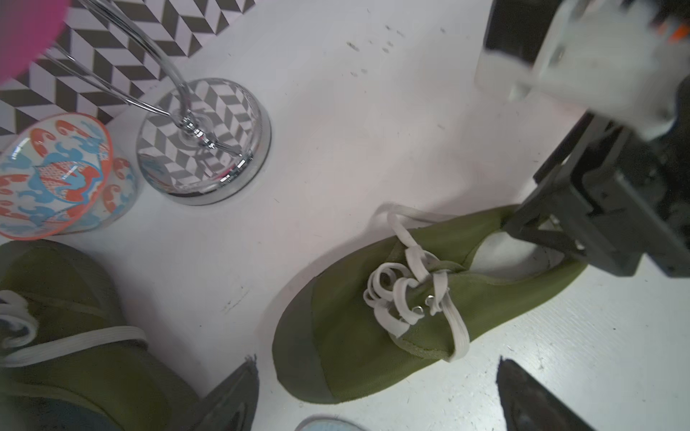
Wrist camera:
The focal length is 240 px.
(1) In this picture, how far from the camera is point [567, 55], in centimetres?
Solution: 10.3
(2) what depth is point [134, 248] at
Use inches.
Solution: 10.3
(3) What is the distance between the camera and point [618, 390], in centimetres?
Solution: 19.5
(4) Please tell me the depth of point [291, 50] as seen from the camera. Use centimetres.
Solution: 32.2
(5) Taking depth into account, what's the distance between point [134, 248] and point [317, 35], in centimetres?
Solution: 33.0
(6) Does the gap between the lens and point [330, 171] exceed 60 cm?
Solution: No.
